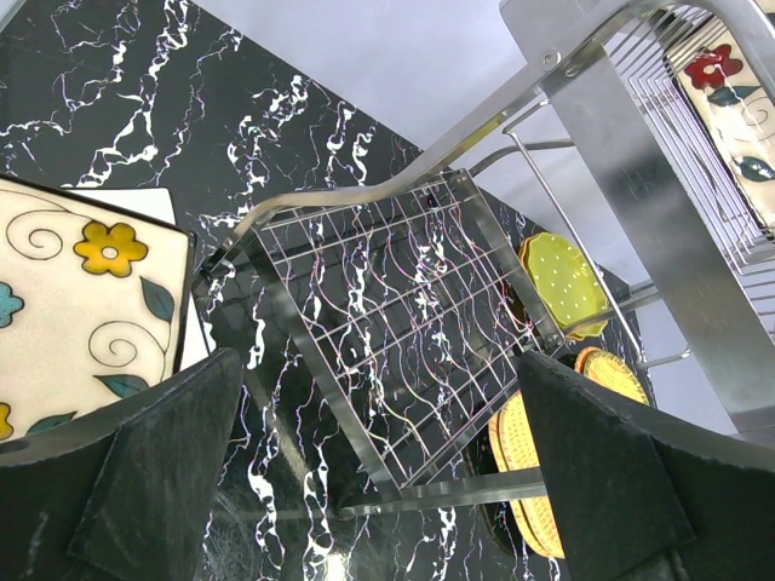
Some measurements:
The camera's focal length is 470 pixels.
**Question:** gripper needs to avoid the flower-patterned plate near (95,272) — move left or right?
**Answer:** right

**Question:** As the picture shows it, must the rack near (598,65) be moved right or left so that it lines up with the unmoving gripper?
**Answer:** left

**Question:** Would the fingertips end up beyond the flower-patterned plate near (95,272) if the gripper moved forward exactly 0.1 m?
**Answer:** no

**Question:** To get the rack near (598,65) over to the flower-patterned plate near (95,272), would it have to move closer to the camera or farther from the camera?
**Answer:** farther

